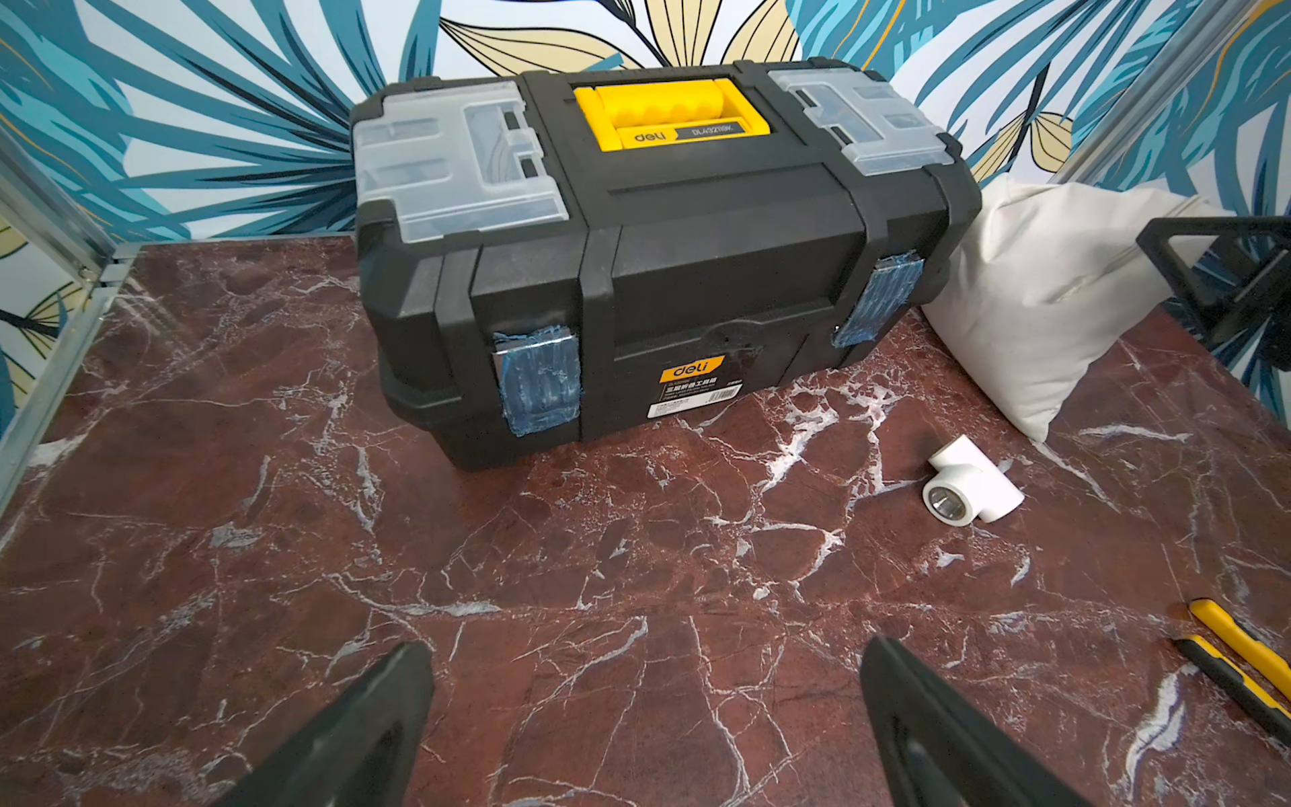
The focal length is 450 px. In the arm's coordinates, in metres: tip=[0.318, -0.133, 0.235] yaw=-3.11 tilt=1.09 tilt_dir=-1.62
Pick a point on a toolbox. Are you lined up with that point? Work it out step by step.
Toolbox: pixel (634, 242)
Spot straight below the gripper: (590, 713)
Offset right in the picture ≈ 0.002 m
Offset up in the picture ≈ 0.188 m
Picture right, in the arm's axes = (cos(yaw), sin(yaw)) = (cos(-3.11), sin(-3.11)) = (-1.000, -0.032)
Picture up, in the arm's axes = (-sin(yaw), cos(yaw)) = (0.032, -1.000)
Move = offset right * picture right + offset up * picture up = 0.002 * (-1.000, -0.032) + 0.188 * (0.032, -1.000) = (0.004, -0.188) m
New position = tip + move = (0.318, -0.133) + (0.004, -0.188) = (0.322, -0.321) m
Distance to move = sqrt(0.004^2 + (-0.188)^2) = 0.188 m
Lined up (within 0.02 m)? 0.188 >= 0.02, so no
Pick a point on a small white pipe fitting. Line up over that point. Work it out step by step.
Small white pipe fitting: pixel (970, 491)
Spot straight below the gripper: (590, 713)
Offset right in the picture ≈ 0.280 m
Offset up in the picture ≈ 0.132 m
Picture right, in the arm's axes = (cos(yaw), sin(yaw)) = (cos(-3.11), sin(-3.11)) = (-1.000, -0.032)
Picture up, in the arm's axes = (-sin(yaw), cos(yaw)) = (0.032, -1.000)
Move = offset right * picture right + offset up * picture up = 0.280 * (-1.000, -0.032) + 0.132 * (0.032, -1.000) = (-0.276, -0.141) m
New position = tip + move = (0.318, -0.133) + (-0.276, -0.141) = (0.042, -0.274) m
Distance to move = sqrt((-0.276)^2 + (-0.141)^2) = 0.310 m
Lined up to begin with (within 0.02 m)? 0.310 >= 0.02, so no
